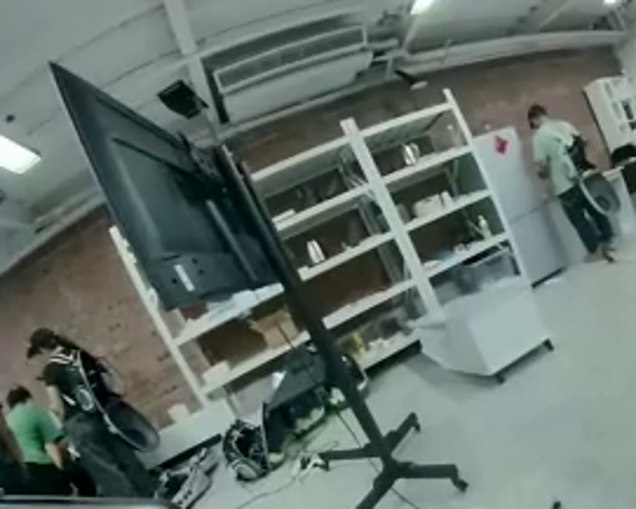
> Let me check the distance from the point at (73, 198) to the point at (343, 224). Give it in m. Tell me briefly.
Close to 2.58 meters.
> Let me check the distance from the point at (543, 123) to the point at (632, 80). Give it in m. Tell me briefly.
Close to 2.70 meters.
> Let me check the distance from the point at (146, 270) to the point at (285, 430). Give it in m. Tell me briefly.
Close to 1.76 meters.
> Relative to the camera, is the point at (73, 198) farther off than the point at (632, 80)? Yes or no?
No
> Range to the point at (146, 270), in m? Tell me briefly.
Around 0.73 meters.
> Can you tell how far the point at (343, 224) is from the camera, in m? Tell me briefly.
3.46 meters or so.
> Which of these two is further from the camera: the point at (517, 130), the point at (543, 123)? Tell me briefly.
It would be the point at (517, 130).
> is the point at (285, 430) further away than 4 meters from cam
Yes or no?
No
